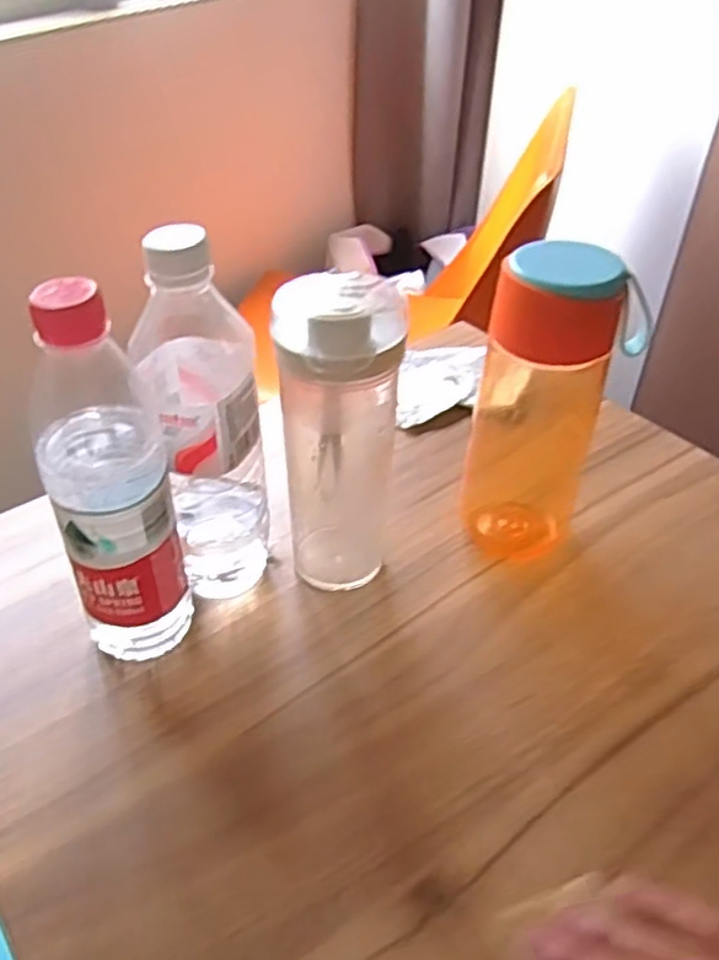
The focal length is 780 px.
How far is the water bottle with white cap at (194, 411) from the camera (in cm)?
44.3
